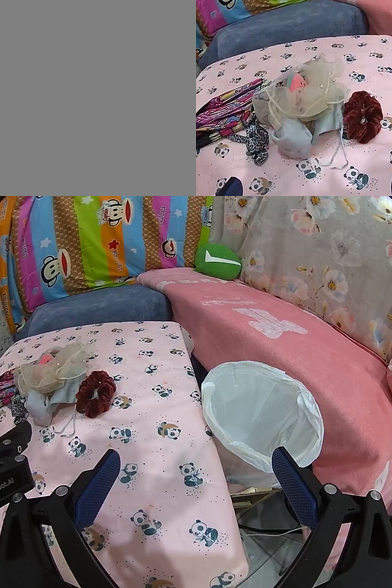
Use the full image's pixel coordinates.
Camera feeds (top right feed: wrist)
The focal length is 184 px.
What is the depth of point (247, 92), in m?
0.397
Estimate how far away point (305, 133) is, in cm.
25.1
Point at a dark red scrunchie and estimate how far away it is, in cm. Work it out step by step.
Position in the image: (363, 117)
Opposite edges: (362, 90), (362, 144)
Span in pixels = 144 - 90 = 54 px
True span ≈ 8.7 cm
Depth = focal length * true span / span in pixels = 184 * 8.7 / 54 = 29.6 cm
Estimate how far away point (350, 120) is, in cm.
26.7
